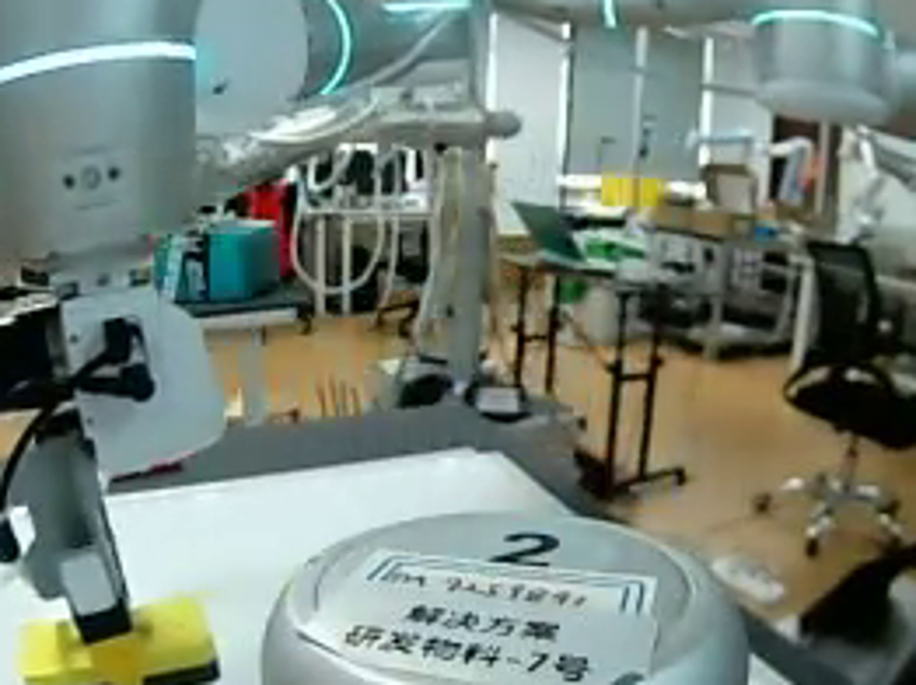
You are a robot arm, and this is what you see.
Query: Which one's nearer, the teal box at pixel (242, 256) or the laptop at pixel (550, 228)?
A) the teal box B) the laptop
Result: A
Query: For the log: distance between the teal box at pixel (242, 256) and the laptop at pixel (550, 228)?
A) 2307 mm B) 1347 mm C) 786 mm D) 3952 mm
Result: B
